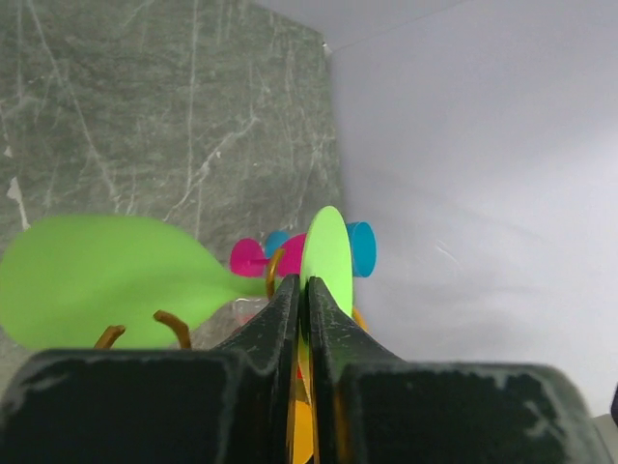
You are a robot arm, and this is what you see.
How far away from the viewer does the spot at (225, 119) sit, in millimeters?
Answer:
Approximately 575 mm.
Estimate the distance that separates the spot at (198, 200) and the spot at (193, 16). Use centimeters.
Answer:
roughly 26.4 cm
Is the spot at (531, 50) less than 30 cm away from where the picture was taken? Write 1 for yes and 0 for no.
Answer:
0
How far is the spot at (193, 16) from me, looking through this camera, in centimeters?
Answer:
The depth is 53.5 cm.
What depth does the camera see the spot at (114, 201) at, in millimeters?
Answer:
I'd estimate 433 mm.
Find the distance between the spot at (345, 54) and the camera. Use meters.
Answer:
That's 0.832 m.
